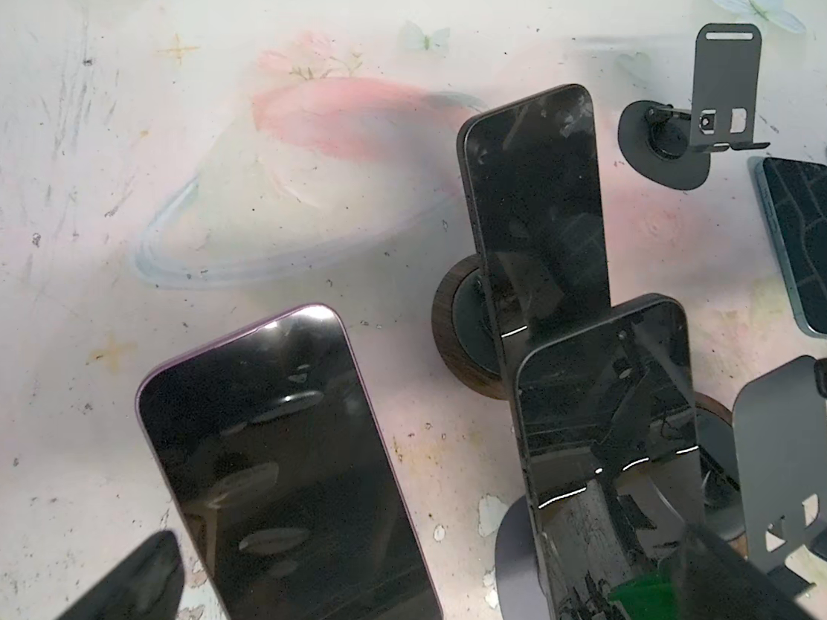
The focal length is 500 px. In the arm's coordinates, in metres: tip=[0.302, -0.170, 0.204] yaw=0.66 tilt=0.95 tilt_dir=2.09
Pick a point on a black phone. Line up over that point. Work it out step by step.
Black phone: at (259, 421)
Going straight down, the gripper lands at: (365, 544)
Offset right in the image ≈ -0.042 m
Offset up in the image ≈ 0.036 m
Image right, in the arm's axes = (cos(yaw), sin(yaw)) = (cos(0.66), sin(0.66)) = (0.790, 0.613)
Image up, in the arm's axes = (-sin(yaw), cos(yaw)) = (-0.613, 0.790)
Move = offset right × image right + offset up × image up = -0.042 × (0.790, 0.613) + 0.036 × (-0.613, 0.790) = (-0.055, 0.003) m
New position = tip + move = (0.302, -0.170) + (-0.055, 0.003) = (0.247, -0.167) m
Distance to move = √((-0.055)² + 0.003²) = 0.055 m
Lined up already (within 0.02 m)? 0.055 ≥ 0.02, so no
